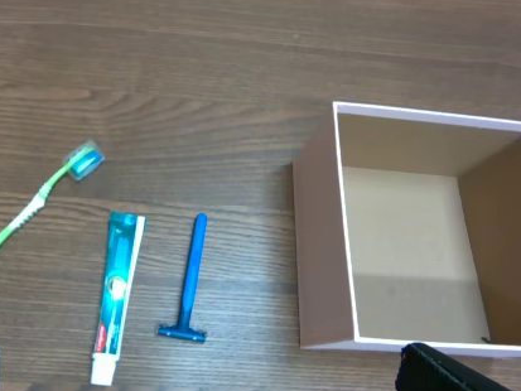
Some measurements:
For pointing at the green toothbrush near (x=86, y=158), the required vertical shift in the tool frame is down.
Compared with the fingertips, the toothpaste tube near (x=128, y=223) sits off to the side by 66 millimeters to the left.
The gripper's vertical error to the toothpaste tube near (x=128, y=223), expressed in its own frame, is 101 millimeters down.
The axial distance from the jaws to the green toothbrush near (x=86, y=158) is 297 millimeters.
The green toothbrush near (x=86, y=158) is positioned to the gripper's left.
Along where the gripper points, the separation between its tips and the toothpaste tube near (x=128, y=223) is 258 millimeters.
